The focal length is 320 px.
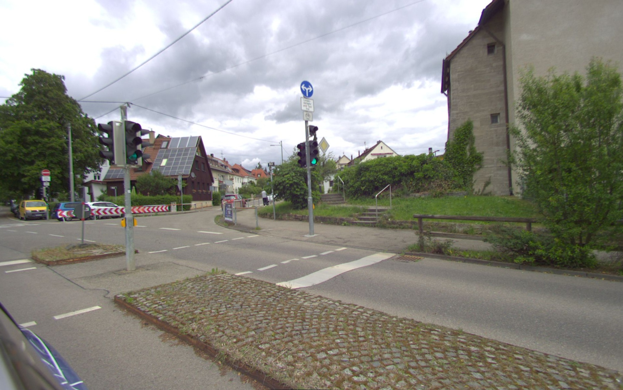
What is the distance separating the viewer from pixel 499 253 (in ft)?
23.0

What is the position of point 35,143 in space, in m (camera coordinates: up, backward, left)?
(5.85, -38.60, 32.33)

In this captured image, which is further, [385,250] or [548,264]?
[385,250]

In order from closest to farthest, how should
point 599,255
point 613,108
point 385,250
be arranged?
point 613,108, point 599,255, point 385,250

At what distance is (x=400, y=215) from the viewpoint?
1212 centimetres

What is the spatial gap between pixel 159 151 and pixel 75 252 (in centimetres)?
3627

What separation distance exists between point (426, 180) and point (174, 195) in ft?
103

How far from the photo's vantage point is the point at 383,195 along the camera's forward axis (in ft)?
51.8

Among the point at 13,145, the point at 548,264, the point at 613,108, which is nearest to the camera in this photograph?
the point at 613,108

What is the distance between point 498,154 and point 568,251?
10425mm

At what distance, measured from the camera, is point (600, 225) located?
5576mm

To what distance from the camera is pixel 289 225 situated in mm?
14730

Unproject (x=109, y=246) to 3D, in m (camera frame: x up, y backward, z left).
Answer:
(-1.69, -10.71, 6.54)

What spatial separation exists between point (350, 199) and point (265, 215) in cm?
471

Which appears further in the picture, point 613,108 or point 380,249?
point 380,249

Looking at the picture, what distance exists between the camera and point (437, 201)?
13.8 meters

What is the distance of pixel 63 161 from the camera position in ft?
133

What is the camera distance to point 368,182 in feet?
52.8

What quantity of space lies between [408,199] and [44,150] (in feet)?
146

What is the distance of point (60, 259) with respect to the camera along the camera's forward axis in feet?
26.0

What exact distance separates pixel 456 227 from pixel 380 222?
267 cm

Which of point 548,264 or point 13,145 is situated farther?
point 13,145

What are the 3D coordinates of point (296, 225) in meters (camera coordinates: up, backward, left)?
(-1.39, -14.62, 0.46)
